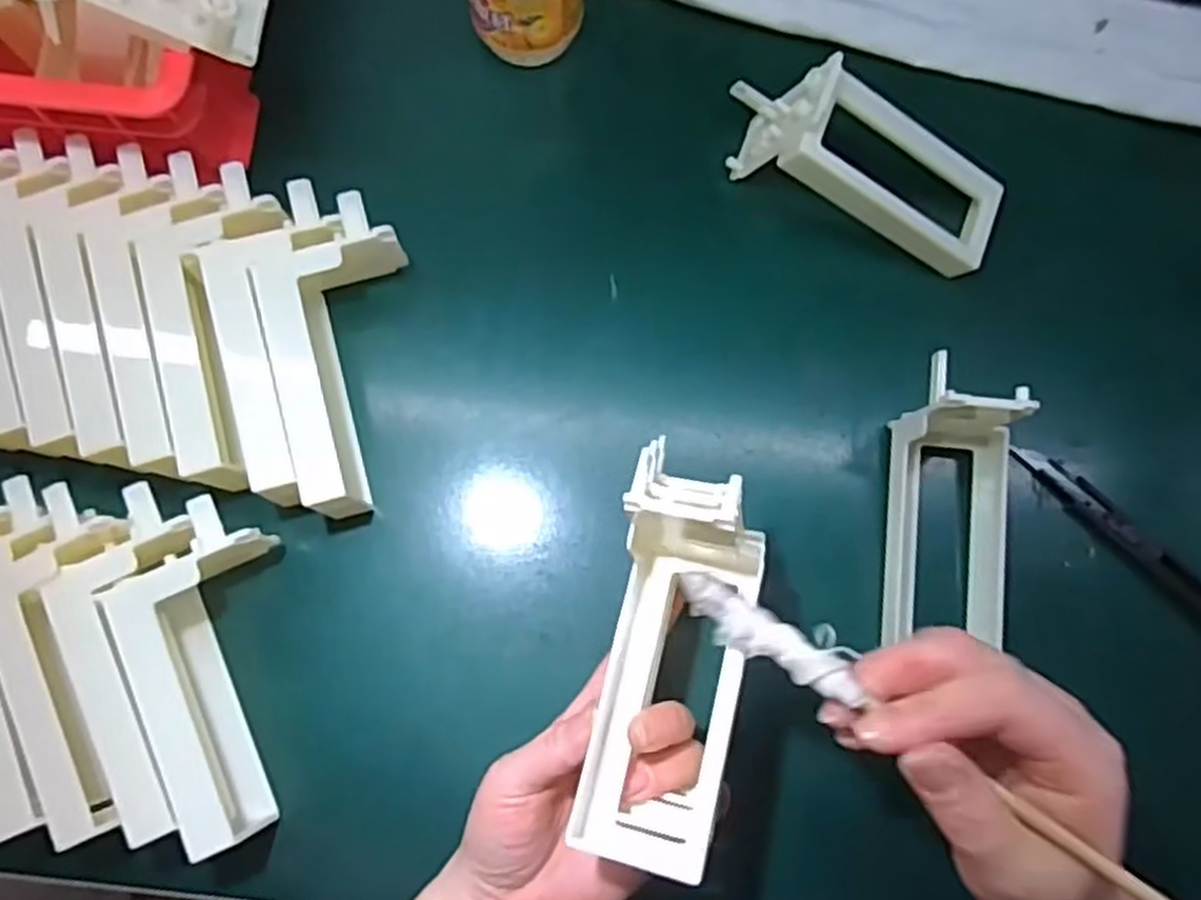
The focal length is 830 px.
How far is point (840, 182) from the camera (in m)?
0.412
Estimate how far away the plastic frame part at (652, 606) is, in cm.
32.5
